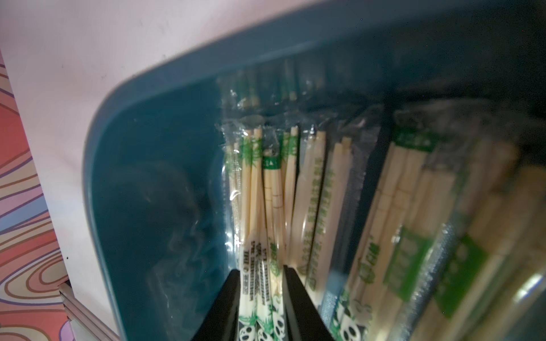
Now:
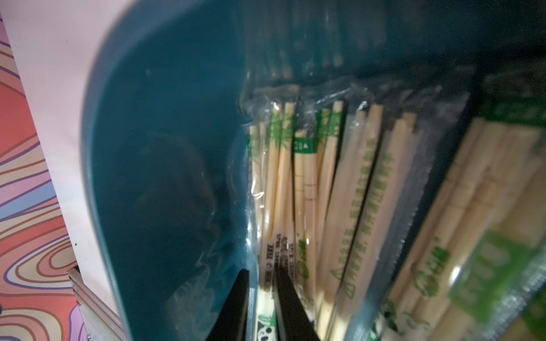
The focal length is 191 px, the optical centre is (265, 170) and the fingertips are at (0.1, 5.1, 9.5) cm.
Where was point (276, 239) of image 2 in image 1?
[251, 245]
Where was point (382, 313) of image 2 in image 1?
[340, 302]
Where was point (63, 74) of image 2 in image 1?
[61, 100]
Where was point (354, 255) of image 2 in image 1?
[313, 253]
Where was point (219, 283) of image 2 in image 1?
[203, 285]
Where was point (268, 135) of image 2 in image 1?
[240, 155]
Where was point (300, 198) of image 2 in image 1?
[270, 206]
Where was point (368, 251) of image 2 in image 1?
[324, 249]
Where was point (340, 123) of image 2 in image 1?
[296, 144]
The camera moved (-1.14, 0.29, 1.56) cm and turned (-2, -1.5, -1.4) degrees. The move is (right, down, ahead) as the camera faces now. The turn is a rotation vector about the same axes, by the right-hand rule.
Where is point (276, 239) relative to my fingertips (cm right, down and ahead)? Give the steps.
Same point in image 1: (251, 245)
Lens distortion: small
Without the rotation = (251, 245) rotated by (2, 1.5, 1.4) degrees = (254, 237)
Shift in x = 254 - 276 = -22 px
Pixels from centre = 254 - 265 = -11 px
Depth = (focal length * move right - pixels from centre * move ahead) / shift = (191 * (-1.14) - (-11) * 1.56) / (-22) = (-217.74 - (-17.16)) / (-22) = -200.58 / (-22) = 9.1 cm
Right of the camera: about 0.5 cm
Down from the camera: about 3.1 cm
Offset = (right, down, depth) - fingertips = (0.5, 3.1, 9.1) - (0.1, 5.1, 9.5) = (0.4, -2.0, -0.4) cm
Between the fingers? no
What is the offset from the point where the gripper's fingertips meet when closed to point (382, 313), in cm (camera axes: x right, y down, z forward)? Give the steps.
Same point in image 1: (340, 302)
Lens distortion: small
Without the rotation = (340, 302) rotated by (2, 1.5, 1.4) degrees = (341, 295)
Shift in x = 341 - 382 = -41 px
Pixels from centre = 341 - 265 = 76 px
Depth = (focal length * move right - pixels from centre * move ahead) / shift = (191 * (-1.14) - 76 * 1.56) / (-41) = (-217.74 - 118.56) / (-41) = -336.3 / (-41) = 8.2 cm
Right of the camera: about 5.0 cm
Down from the camera: about 5.7 cm
Offset = (right, down, depth) - fingertips = (5.0, 5.7, 8.2) - (0.1, 5.1, 9.5) = (4.9, 0.6, -1.3) cm
Between the fingers? maybe
